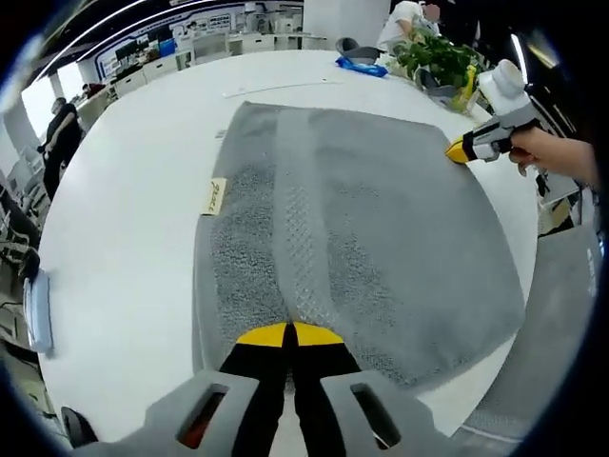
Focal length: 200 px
camera depth of the small cream label = 169 millimetres
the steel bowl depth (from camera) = can't see any steel bowl
round white table pixel = column 133, row 219
point column 151, row 230 camera distance = 155 millimetres
point column 183, row 230 → point column 268, row 223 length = 79 millimetres
distance camera to the grey towel at column 351, row 228 = 152 millimetres
